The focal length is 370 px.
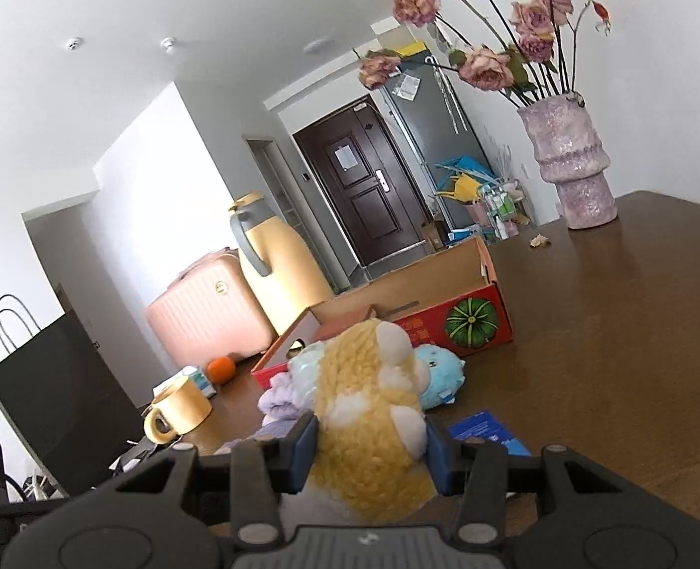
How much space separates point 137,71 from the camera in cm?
219.9

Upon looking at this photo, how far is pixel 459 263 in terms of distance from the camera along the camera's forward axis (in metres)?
0.583

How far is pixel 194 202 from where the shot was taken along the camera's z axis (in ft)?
9.898

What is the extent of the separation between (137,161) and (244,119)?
1291mm

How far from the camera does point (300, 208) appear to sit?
14.423 feet

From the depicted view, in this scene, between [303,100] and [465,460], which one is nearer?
[465,460]

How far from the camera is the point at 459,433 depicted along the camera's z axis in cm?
24.7

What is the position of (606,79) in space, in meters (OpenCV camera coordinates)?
(0.522, -0.461, 0.563)

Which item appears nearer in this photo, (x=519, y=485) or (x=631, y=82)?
(x=519, y=485)

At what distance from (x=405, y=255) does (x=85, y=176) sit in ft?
12.716

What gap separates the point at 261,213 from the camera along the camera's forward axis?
698 mm

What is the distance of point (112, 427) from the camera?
0.614 metres

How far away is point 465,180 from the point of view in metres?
2.635

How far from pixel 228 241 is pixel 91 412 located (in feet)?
8.563

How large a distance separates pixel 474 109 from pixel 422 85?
62.9 centimetres

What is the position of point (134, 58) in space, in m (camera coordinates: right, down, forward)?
(-1.564, -1.709, 2.016)

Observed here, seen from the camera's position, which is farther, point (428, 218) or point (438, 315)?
point (428, 218)

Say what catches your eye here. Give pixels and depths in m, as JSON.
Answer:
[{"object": "yellow plush toy", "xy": [364, 425], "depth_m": 0.119}]
